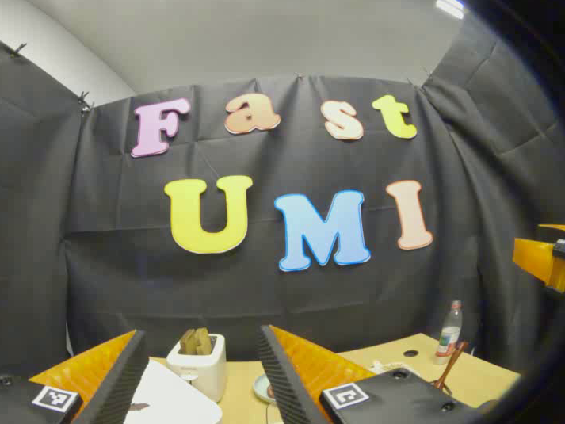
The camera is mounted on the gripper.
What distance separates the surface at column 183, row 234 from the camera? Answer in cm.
91.3 centimeters
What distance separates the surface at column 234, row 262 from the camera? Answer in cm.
91.0 centimeters
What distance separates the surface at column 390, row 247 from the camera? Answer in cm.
92.4 centimeters
